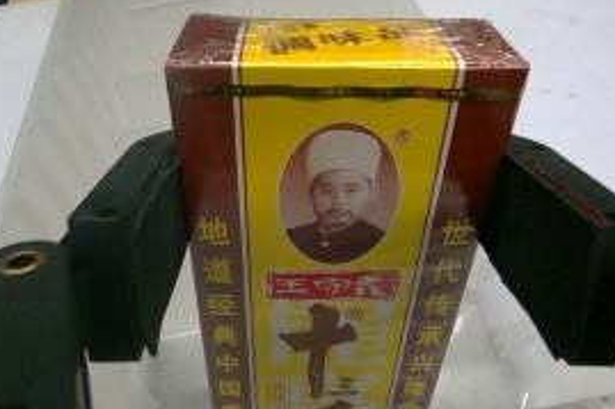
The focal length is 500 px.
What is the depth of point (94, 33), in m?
0.19
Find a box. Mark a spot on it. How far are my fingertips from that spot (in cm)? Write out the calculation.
Where the fingertips would meet: pixel (328, 170), depth ~ 11.4 cm
Box: pixel (344, 115), depth ~ 8.0 cm
Forward = object depth - fingertip depth = 8.0 - 11.4 = -3.4 cm
Right of the fingertips ~ 0.0 cm
Down from the fingertips ~ -1.1 cm
Straight-line distance = sqrt(forward**2 + right**2 + down**2) = sqrt((-3.4)**2 + 0.0**2 + (-1.1)**2) = 3.6 cm
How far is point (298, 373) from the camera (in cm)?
11.0
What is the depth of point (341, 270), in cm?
9.5
